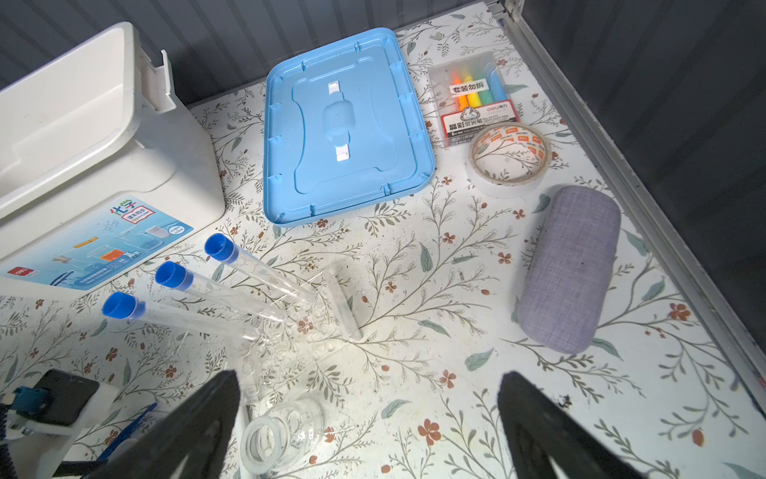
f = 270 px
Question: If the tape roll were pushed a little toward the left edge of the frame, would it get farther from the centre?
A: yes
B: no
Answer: B

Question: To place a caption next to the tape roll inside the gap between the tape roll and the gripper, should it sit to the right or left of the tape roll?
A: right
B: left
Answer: B

